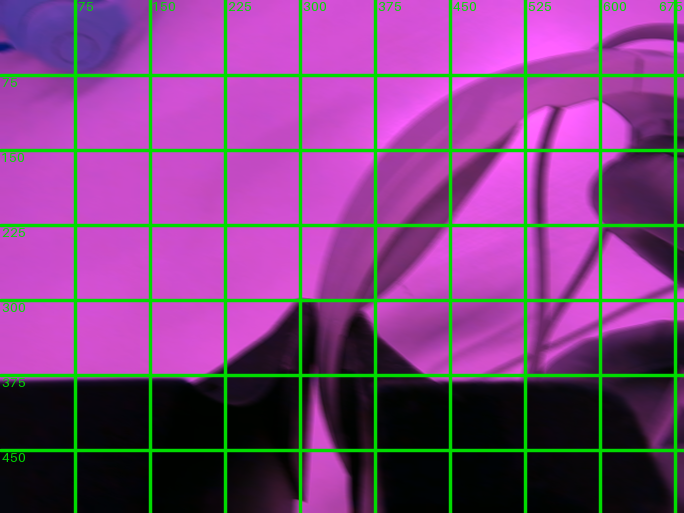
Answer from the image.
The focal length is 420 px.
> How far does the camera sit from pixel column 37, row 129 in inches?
roughly 16.1 in
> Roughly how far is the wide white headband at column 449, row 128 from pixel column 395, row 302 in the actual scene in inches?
roughly 10.3 in
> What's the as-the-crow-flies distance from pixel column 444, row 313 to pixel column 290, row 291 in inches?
roughly 5.2 in
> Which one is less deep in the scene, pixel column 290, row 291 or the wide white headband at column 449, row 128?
the wide white headband at column 449, row 128
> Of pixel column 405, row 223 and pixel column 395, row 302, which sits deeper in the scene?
pixel column 395, row 302
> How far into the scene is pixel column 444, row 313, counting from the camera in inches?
roughly 13.7 in
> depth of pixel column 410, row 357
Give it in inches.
roughly 13.8 in
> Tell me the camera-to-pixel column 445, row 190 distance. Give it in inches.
roughly 4.4 in
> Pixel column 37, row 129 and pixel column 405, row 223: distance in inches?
roughly 17.8 in
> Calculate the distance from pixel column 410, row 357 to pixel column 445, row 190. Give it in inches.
roughly 10.2 in
